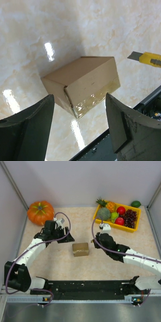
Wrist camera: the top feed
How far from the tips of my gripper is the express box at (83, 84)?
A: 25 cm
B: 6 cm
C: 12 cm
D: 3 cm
B

